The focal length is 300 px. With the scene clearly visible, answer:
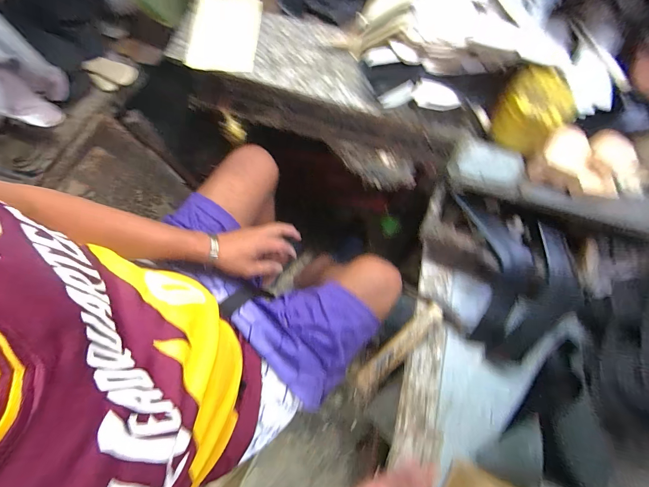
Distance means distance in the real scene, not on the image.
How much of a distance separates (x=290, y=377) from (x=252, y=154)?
1.435ft

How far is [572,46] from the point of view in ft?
1.868

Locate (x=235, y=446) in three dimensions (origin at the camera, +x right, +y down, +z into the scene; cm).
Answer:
(-13.8, 31.4, 46.8)

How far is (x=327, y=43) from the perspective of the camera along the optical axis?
55.9 centimetres

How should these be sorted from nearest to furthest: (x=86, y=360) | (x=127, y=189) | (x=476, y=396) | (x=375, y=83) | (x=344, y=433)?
(x=86, y=360) < (x=375, y=83) < (x=476, y=396) < (x=127, y=189) < (x=344, y=433)

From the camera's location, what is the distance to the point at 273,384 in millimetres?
494

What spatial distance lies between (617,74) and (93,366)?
2.518 feet

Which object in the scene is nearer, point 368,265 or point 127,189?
point 368,265

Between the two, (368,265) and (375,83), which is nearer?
(375,83)

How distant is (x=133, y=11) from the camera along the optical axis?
71.4 cm

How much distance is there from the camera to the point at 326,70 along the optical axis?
0.554m

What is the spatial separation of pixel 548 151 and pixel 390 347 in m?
0.408

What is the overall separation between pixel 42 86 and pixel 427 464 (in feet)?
3.352

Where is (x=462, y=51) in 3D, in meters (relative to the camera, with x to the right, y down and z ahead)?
(0.205, -0.285, 0.450)

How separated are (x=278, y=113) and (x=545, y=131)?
46.2 cm

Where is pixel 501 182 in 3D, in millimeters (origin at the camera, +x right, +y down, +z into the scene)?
(294, -102, 502)

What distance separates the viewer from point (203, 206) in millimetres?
578

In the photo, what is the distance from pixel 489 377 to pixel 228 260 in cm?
51.9

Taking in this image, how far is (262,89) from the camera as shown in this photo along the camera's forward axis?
0.568 meters

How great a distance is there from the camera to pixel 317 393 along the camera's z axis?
1.640 feet

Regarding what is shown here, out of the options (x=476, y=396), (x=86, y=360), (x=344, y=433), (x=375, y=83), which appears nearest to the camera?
(x=86, y=360)

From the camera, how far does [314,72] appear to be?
550 millimetres
